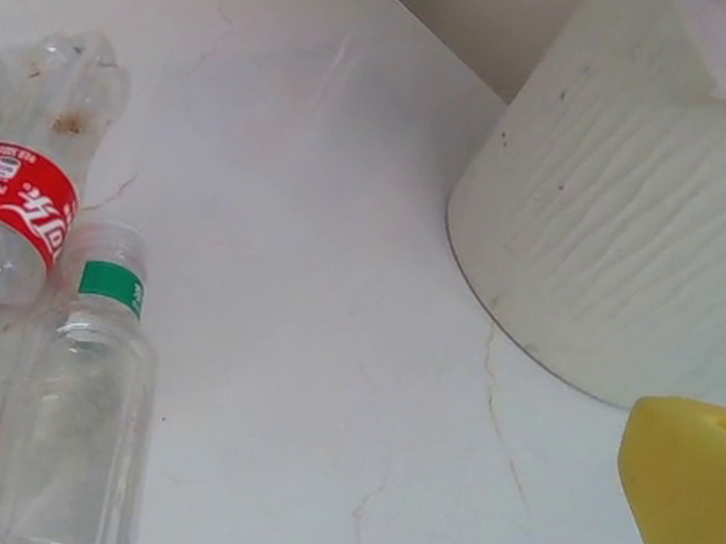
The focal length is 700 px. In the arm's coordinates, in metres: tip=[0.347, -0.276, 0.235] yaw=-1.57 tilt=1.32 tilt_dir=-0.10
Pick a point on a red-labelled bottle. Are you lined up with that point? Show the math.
Red-labelled bottle: pixel (2, 217)
Going straight down, the gripper lands: below the image
Gap right in the image: about -0.060 m
Gap up in the image: about 0.162 m
Image right, in the arm's axes = (cos(yaw), sin(yaw)) = (cos(-1.57), sin(-1.57)) = (0.001, -1.000)
Image up, in the arm's axes = (-sin(yaw), cos(yaw)) = (1.000, 0.001)
Move = gap right * image right + gap up * image up = -0.060 * (0.001, -1.000) + 0.162 * (1.000, 0.001) = (0.162, 0.060) m
New position = tip + move = (0.347, -0.276) + (0.162, 0.060) = (0.509, -0.216) m
Distance to move = sqrt(0.162^2 + 0.060^2) = 0.173 m
Lined up (within 0.02 m)? 0.173 >= 0.02, so no
